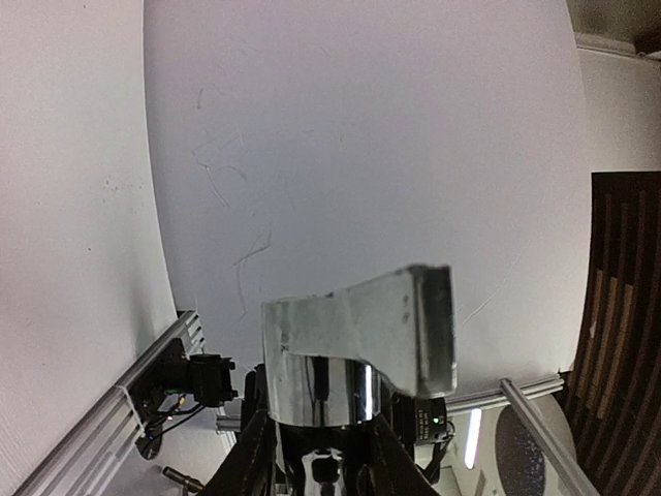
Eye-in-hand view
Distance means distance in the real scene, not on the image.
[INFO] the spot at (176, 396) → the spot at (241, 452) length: 65 centimetres.
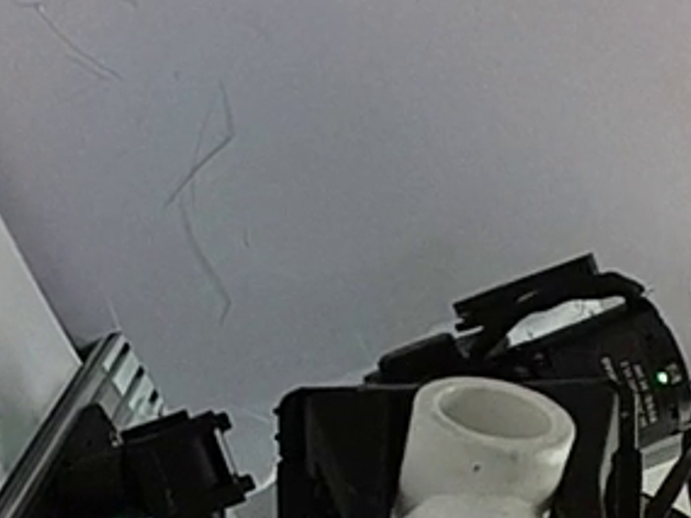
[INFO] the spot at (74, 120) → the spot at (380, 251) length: 29 centimetres.
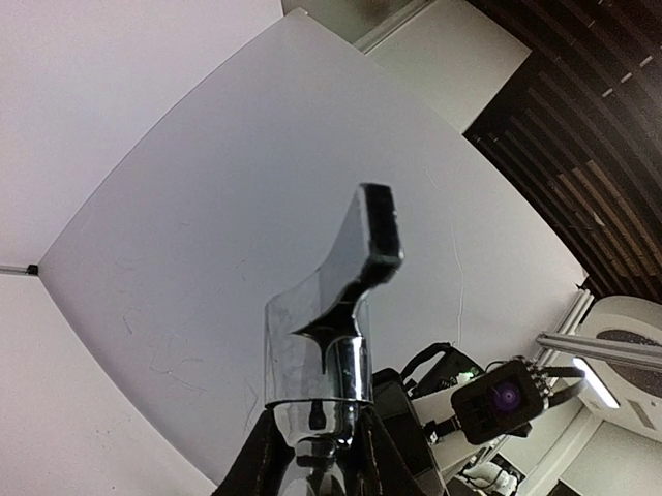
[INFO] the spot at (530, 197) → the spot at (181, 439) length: 257 centimetres.
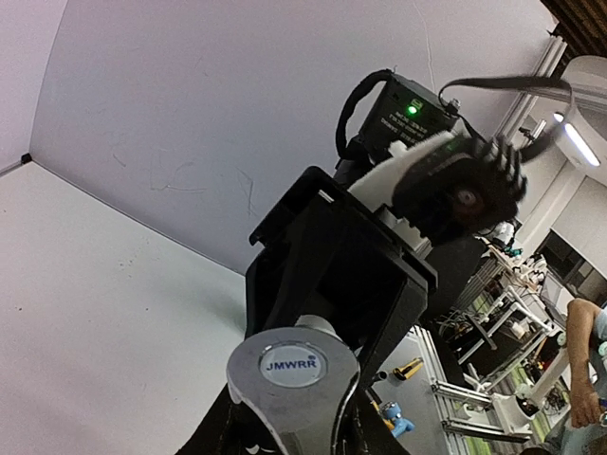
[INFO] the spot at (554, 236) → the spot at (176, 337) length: 591 centimetres.
